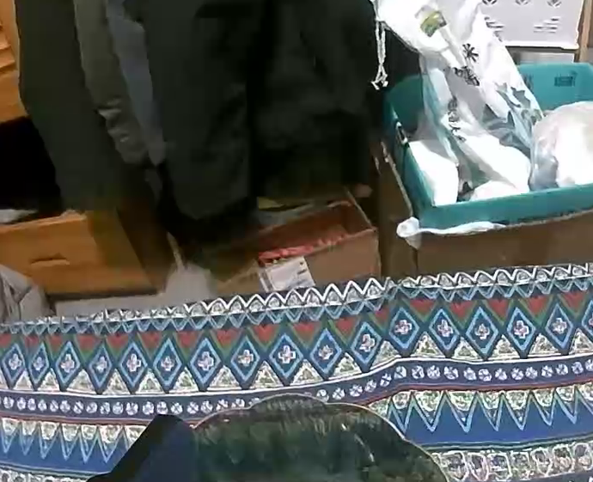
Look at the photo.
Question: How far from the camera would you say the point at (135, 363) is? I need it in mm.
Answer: Roughly 462 mm.

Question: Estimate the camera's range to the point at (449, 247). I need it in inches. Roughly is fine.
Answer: Roughly 24 in.

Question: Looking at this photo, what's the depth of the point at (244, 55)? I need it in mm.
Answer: Its depth is about 586 mm.

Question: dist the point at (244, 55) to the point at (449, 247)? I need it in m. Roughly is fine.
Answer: Best guess: 0.33 m.

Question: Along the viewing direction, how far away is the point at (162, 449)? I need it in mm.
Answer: Maybe 96 mm.

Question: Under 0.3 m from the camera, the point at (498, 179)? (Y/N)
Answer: N

